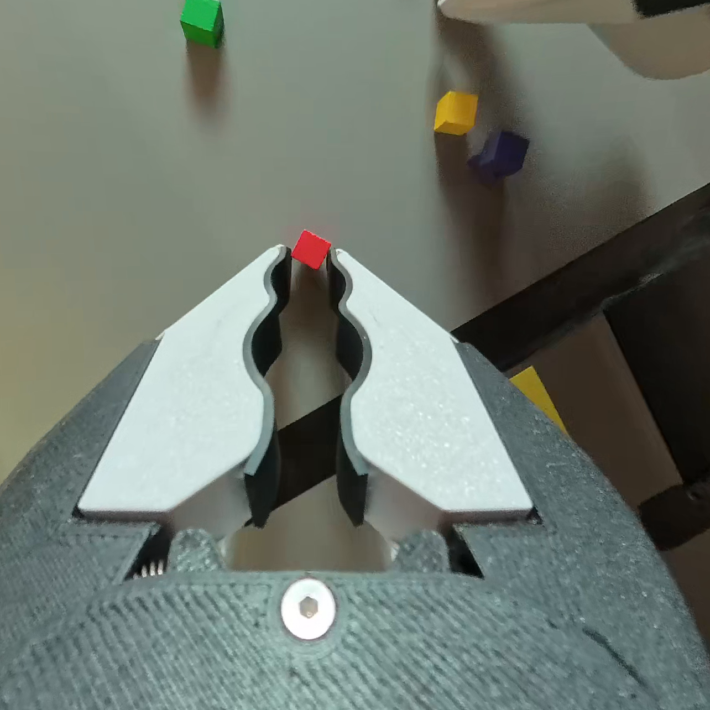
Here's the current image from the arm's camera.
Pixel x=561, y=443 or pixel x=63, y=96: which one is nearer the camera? pixel x=561, y=443
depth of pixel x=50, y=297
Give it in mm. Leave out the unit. 137
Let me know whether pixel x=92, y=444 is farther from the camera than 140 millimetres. No.
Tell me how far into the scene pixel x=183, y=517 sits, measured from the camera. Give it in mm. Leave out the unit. 65
